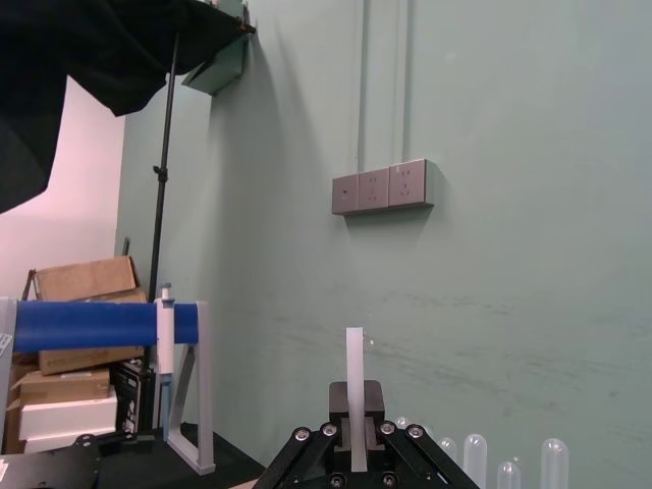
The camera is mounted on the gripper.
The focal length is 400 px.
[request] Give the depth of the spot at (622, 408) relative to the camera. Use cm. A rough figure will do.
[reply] 54
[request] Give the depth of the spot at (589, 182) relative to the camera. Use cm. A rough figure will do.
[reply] 60
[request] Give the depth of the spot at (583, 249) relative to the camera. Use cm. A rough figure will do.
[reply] 60
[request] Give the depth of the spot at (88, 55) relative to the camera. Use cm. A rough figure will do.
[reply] 117
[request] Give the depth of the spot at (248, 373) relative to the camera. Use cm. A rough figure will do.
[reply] 126
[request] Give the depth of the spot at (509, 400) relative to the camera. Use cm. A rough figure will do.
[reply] 66
